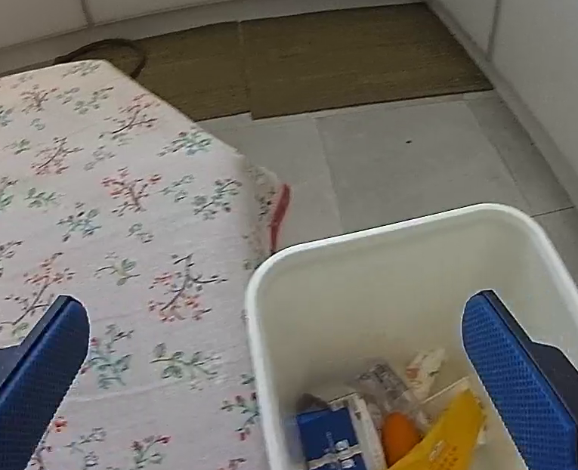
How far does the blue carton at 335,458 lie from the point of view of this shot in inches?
15.6 inches
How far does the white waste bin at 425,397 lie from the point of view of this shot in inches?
18.5 inches
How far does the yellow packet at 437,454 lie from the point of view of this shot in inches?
14.9 inches
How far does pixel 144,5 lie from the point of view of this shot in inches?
37.5 inches
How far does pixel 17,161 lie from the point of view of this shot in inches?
16.2 inches
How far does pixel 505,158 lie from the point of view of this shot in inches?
28.5 inches
